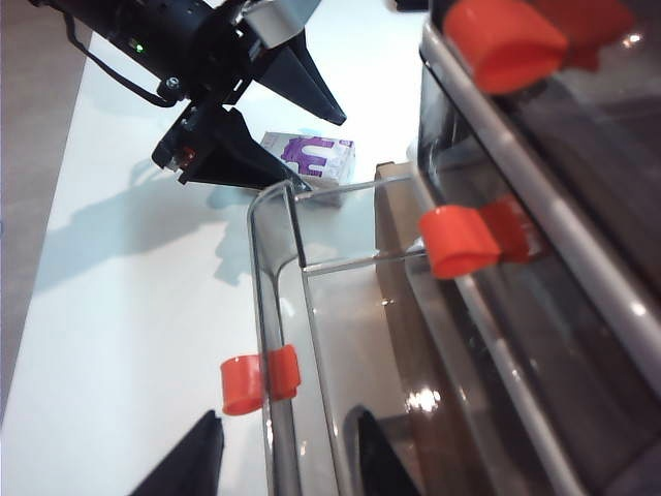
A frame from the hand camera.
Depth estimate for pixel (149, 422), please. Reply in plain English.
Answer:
Pixel (149, 422) appears at a camera distance of 0.264 m.
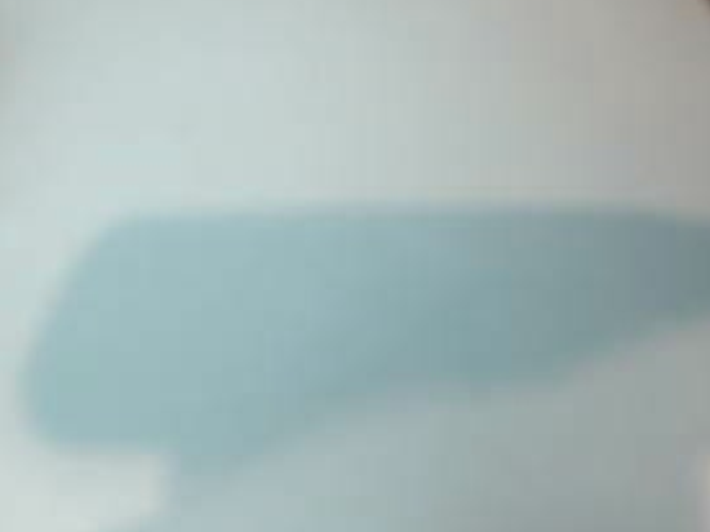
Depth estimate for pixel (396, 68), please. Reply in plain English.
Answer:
Pixel (396, 68) appears at a camera distance of 0.137 m.
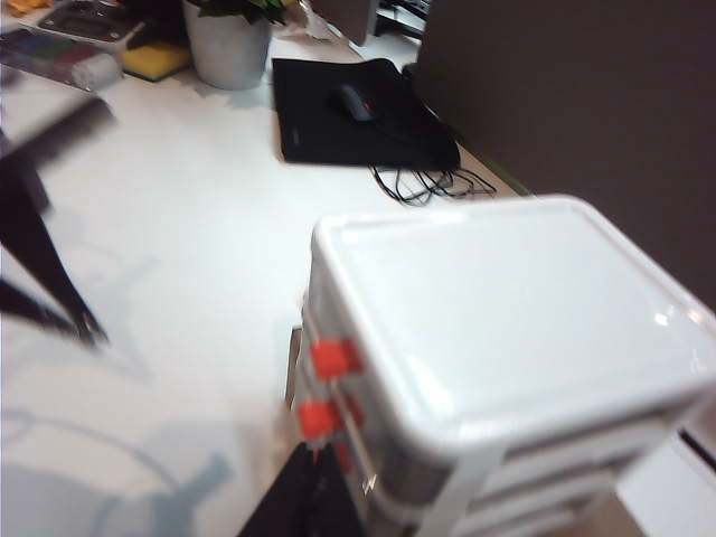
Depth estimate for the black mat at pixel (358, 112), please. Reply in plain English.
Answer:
The black mat at pixel (358, 112) appears at a camera distance of 0.835 m.
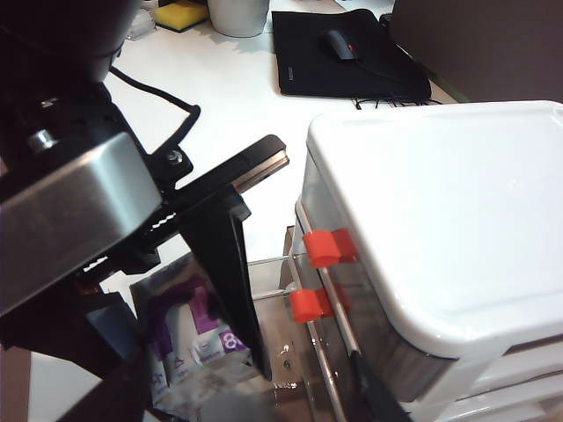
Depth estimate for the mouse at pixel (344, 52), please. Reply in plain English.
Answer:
The mouse at pixel (344, 52) appears at a camera distance of 0.785 m.
